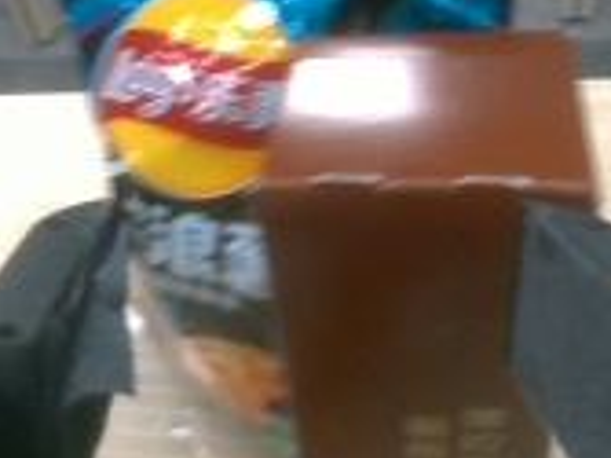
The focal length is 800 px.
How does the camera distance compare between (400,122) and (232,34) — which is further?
(232,34)

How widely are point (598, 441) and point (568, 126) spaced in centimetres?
6.3

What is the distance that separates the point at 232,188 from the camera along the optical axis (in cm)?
20.9

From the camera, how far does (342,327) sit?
0.146m

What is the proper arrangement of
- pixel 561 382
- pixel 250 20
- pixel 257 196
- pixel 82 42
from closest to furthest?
1. pixel 561 382
2. pixel 257 196
3. pixel 250 20
4. pixel 82 42

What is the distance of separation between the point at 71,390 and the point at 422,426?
10.4 centimetres

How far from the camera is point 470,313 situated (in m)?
0.139

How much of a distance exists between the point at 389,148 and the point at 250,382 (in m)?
0.141

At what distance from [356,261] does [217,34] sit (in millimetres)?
94

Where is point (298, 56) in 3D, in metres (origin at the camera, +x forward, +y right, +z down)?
(0.153, -0.002, -0.033)

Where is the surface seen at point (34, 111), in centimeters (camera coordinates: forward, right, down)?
(49.8, -17.5, -7.5)

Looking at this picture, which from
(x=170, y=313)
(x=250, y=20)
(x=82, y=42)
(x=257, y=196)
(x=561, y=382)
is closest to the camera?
(x=561, y=382)

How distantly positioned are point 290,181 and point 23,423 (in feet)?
0.220

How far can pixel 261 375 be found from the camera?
0.246 m

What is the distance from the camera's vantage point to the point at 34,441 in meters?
0.069

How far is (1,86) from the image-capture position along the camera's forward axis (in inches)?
66.54

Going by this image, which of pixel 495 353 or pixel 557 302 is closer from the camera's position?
pixel 557 302

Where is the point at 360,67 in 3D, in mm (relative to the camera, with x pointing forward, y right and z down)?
(147, 10, -30)

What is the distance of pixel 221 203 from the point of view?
0.694 feet

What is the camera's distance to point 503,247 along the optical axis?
128mm

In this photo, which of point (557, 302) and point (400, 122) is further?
point (400, 122)

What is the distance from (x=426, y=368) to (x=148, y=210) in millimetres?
103

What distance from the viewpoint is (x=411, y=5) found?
17.5 cm
